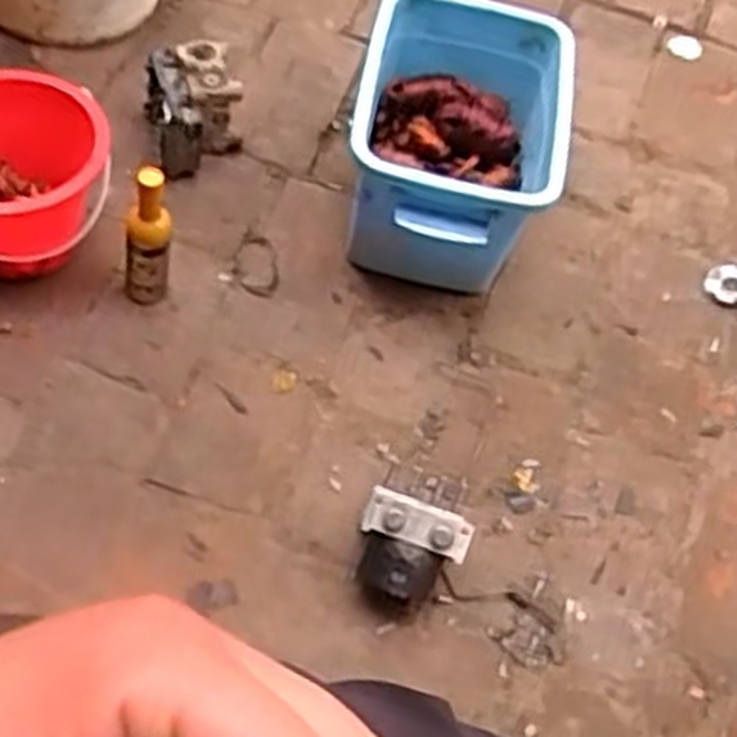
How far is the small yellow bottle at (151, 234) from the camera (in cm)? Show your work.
Edge pixels: (153, 165), (145, 305)
Physical size ~ 13.0 cm
Size in the image = sqrt((153 - 145)**2 + (305 - 165)**2) = 140 px
Focal length ~ 1080 px
Distance from the camera = focal length * physical size / size in the image = 1080 * 13.0 / 140 = 100.3 cm
